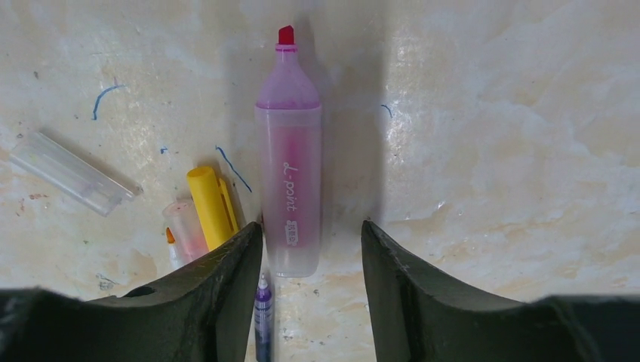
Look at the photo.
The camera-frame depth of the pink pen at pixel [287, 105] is 10.9 cm.
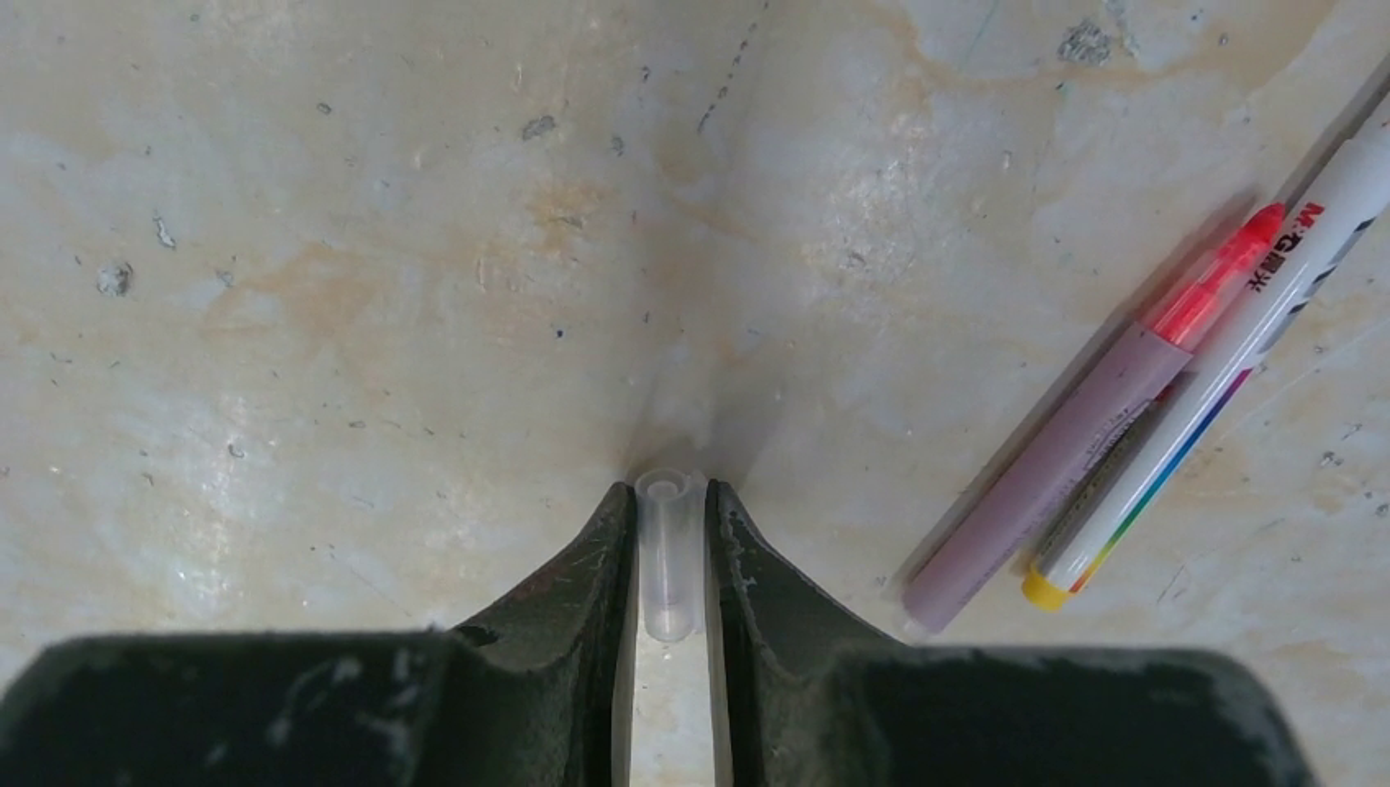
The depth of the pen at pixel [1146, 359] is 12.2 cm.
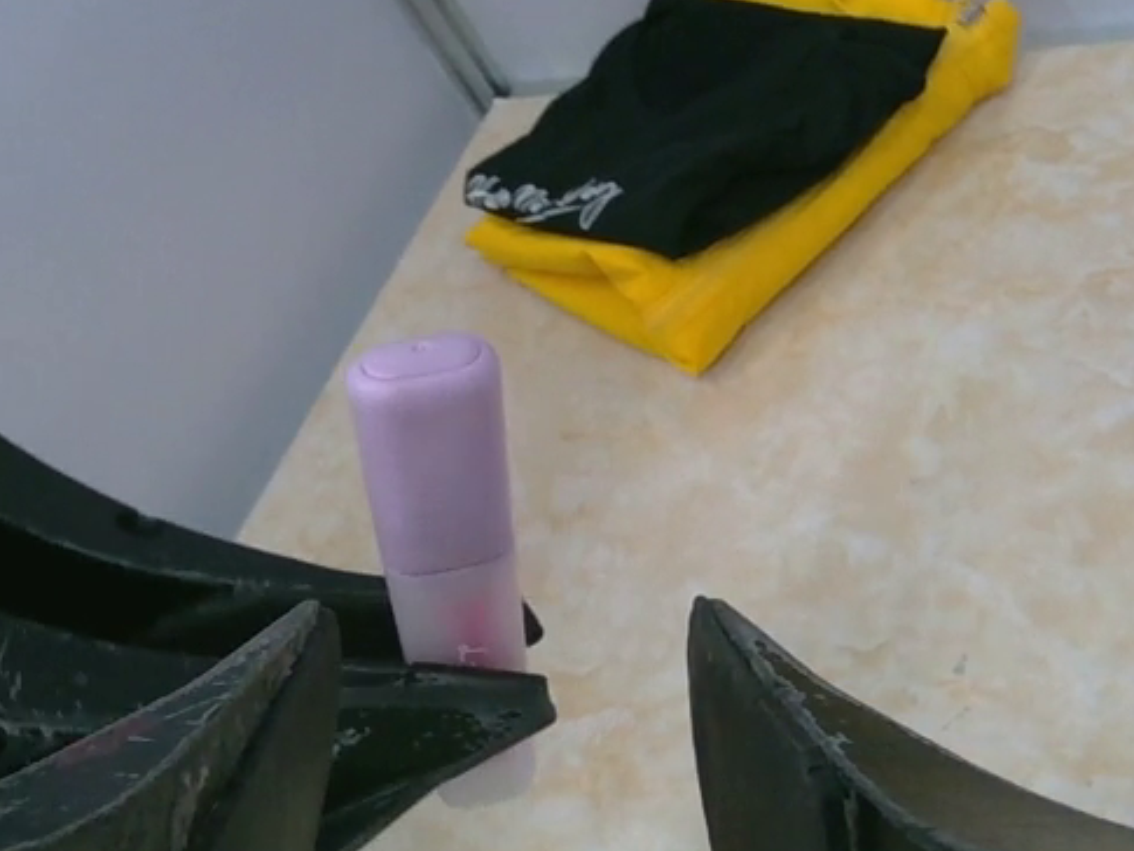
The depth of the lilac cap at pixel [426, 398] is 15.4 cm.
